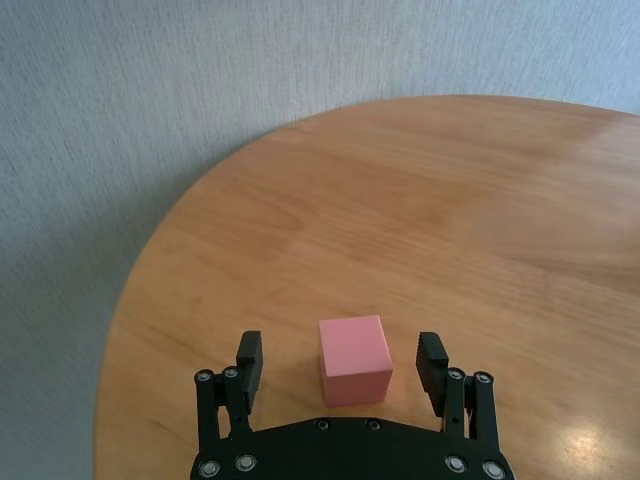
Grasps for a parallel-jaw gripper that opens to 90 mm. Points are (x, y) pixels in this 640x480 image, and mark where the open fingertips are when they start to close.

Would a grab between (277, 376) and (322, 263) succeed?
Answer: No

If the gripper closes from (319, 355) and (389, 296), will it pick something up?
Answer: No

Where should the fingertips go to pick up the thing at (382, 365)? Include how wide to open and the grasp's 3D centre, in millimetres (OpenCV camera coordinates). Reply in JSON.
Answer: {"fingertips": [[299, 373], [403, 367]], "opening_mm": 52, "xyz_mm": [18, 64, 197]}

